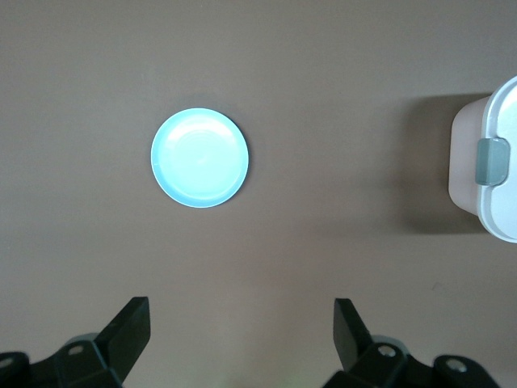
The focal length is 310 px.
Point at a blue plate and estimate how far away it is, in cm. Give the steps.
Location: (199, 158)
Edge pixels: (199, 108), (199, 207)
Apparent size = 207 - 108 = 99 px
True size: about 18.5 cm
Depth = focal length * true size / apparent size = 310 * 18.5 / 99 = 57.9 cm
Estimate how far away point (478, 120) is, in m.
0.457
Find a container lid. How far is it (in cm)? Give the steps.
Location: (496, 171)
Edge pixels: (496, 90), (496, 235)
Apparent size = 235 - 90 = 145 px
True size: about 20.2 cm
Depth = focal length * true size / apparent size = 310 * 20.2 / 145 = 43.2 cm
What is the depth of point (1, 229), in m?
0.653
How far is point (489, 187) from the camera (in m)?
0.433
